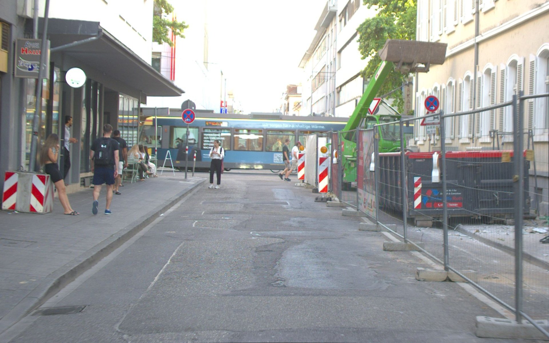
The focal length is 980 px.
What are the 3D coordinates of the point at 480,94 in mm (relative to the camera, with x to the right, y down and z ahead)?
(6580, -2324, 31036)

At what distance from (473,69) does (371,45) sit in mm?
27707

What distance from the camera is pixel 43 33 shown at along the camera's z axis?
65.2ft

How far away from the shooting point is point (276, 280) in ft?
37.0

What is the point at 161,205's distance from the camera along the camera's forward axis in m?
23.0

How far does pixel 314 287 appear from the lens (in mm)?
11009

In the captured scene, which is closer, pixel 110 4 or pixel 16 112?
pixel 16 112

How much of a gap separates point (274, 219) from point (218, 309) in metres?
10.9

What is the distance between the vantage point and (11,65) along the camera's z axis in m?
18.9

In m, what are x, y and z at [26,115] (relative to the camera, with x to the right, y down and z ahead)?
(-5.00, -1.05, 19.89)

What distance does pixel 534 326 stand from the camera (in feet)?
26.4

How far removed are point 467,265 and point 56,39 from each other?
993cm

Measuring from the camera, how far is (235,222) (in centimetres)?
1926

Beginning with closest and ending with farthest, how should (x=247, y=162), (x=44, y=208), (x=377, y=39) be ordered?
(x=44, y=208), (x=247, y=162), (x=377, y=39)

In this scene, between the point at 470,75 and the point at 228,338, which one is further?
the point at 470,75

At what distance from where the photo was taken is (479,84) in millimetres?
32224

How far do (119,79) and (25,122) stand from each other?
1237cm

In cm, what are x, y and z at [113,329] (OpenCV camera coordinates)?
(-139, 139, 852)

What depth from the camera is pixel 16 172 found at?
735 inches

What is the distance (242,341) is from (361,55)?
6451 centimetres

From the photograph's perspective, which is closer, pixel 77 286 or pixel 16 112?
pixel 77 286

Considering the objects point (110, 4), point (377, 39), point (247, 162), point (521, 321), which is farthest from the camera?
point (377, 39)

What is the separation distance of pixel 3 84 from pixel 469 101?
18147 millimetres
